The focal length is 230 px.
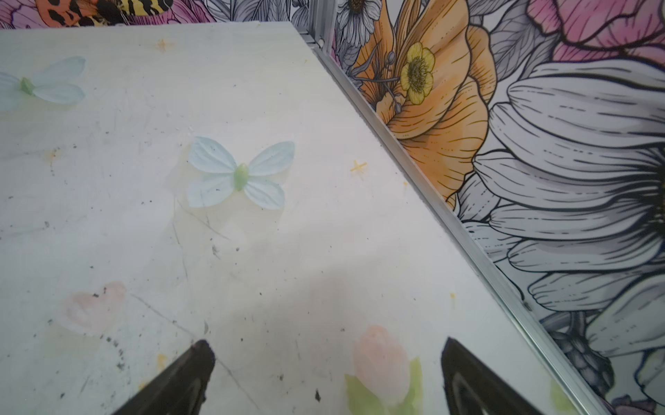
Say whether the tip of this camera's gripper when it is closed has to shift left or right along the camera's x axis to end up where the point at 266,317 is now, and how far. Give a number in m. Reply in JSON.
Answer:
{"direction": "left", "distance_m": 0.041}

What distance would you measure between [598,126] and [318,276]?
234mm

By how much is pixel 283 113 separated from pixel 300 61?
0.372 ft

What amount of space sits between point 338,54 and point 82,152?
1.279 ft

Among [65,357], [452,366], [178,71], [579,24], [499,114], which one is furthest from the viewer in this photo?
[178,71]

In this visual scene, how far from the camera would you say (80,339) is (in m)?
0.140

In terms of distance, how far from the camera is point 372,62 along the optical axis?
0.358m

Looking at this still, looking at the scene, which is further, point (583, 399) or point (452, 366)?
point (583, 399)

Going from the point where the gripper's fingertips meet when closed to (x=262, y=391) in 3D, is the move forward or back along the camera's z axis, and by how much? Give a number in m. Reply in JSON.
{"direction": "forward", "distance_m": 0.047}

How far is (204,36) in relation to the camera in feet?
1.063

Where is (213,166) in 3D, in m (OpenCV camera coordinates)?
(-0.107, -0.041, 0.218)

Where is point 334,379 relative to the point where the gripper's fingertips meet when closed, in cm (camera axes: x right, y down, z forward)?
(0.6, 4.9, 5.6)

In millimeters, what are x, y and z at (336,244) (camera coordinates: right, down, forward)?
(8, 24, 199)

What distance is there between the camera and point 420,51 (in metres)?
0.282

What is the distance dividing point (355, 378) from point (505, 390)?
109 millimetres

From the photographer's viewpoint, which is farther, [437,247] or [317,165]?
[317,165]

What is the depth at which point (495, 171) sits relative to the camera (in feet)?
0.798

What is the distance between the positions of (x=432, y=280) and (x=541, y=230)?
0.124 m

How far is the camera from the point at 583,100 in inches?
6.90

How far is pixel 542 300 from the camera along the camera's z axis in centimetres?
23.8

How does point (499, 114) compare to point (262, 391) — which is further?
point (499, 114)

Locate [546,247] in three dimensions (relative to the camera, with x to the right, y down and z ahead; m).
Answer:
(0.210, 0.030, 0.223)

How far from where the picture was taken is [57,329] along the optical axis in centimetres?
14.1

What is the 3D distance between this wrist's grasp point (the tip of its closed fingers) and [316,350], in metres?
0.072

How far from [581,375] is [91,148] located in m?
0.500

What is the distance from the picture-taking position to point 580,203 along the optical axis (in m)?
0.194

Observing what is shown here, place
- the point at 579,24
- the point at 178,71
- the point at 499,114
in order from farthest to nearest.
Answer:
the point at 178,71 > the point at 499,114 > the point at 579,24
